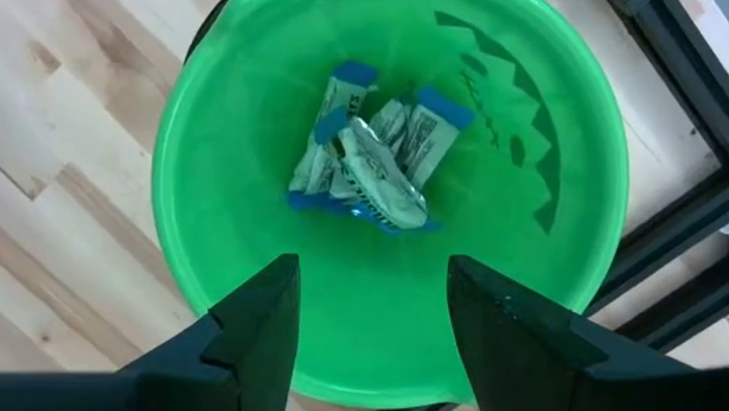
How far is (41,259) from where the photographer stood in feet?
1.018

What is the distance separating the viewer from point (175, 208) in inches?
6.38

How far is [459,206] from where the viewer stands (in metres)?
0.269

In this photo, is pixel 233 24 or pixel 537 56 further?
pixel 537 56

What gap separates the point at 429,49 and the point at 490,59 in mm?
42

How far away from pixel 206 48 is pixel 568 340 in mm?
133

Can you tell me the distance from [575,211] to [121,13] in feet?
0.897

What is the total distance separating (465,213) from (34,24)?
0.287 meters

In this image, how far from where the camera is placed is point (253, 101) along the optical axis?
201 mm

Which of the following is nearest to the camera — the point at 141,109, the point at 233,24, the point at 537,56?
the point at 233,24

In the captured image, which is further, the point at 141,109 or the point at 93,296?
the point at 93,296

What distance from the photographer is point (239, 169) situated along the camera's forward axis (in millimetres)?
213

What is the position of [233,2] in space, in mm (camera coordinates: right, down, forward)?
(-40, -62, 136)

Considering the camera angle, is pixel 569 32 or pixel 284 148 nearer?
pixel 569 32

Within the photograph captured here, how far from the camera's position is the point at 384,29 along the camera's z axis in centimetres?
20.0

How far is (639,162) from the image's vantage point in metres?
0.290

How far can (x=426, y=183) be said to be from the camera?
282 mm

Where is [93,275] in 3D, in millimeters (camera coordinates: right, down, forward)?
(-193, 50, 313)

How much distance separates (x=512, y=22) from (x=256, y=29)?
0.084 meters

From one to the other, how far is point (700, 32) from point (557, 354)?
0.271 m

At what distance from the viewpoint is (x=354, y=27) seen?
18.4 cm

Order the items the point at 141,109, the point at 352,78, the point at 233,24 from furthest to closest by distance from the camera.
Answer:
1. the point at 141,109
2. the point at 352,78
3. the point at 233,24

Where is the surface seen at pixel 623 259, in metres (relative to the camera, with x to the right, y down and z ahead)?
(0.162, 0.034, 0.290)
